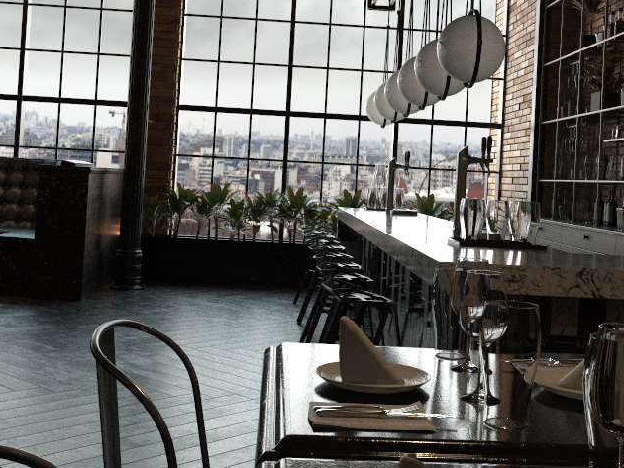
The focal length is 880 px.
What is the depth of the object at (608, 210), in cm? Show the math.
Edge pixels: (609, 190), (608, 226)
Actual span ≈ 30.1 cm
Span in the image = √((609 - 608)² + (226 - 190)²) = 36 px
Distance from the camera = focal length · actual span / span in the image = 880 · 30.1 / 36 = 735.8 cm
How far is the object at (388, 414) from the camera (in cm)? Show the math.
Edge pixels: (307, 413), (451, 416)
Actual span ≈ 24.8 cm
Span in the image = √((451 - 307)² + (416 - 413)²) = 144 px
Distance from the camera = focal length · actual span / span in the image = 880 · 24.8 / 144 = 151.6 cm
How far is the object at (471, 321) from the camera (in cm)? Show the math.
Edge pixels: (482, 269), (482, 400)
Actual span ≈ 25.1 cm
Span in the image = 400 - 269 = 131 px
Distance from the camera = focal length · actual span / span in the image = 880 · 25.1 / 131 = 168.6 cm
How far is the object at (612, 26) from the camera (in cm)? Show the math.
Edge pixels: (612, 12), (613, 39)
Actual span ≈ 22.8 cm
Span in the image = √((613 - 612)² + (39 - 12)²) = 27 px
Distance from the camera = focal length · actual span / span in the image = 880 · 22.8 / 27 = 743.1 cm
